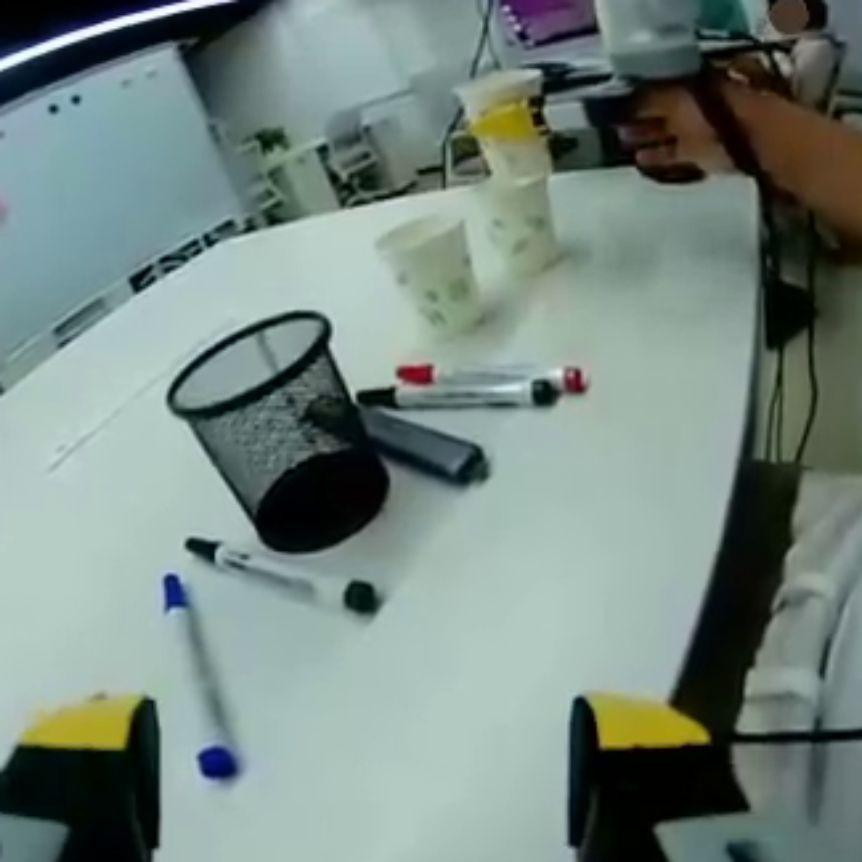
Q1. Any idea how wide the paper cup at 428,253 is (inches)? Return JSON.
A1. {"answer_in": 2.2}

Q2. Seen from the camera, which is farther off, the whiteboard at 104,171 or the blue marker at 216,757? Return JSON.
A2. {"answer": "whiteboard"}

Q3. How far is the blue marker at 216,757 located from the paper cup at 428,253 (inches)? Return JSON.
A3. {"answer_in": 13.3}

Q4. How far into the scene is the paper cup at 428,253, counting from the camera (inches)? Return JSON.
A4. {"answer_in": 15.0}

